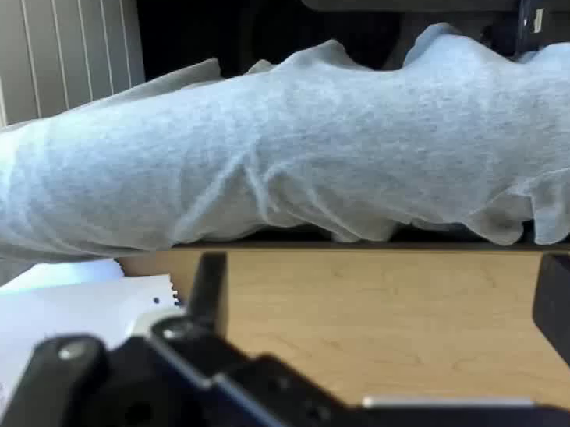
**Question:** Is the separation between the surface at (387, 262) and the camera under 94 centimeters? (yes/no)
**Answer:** Yes

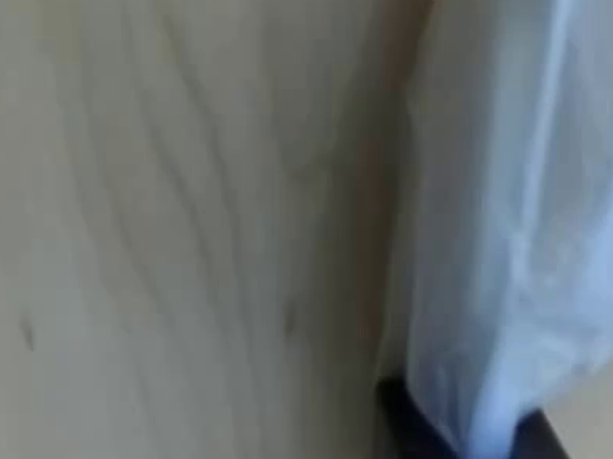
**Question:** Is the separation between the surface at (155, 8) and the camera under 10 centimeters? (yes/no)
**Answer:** No

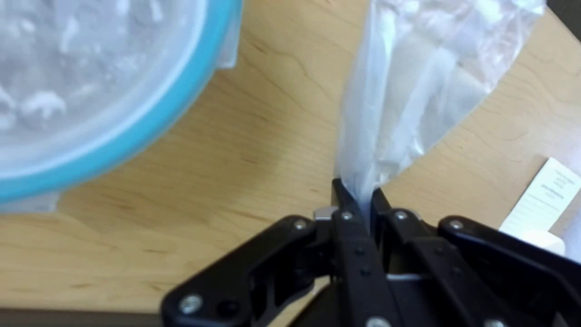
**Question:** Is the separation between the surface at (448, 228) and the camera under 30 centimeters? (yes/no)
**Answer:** Yes

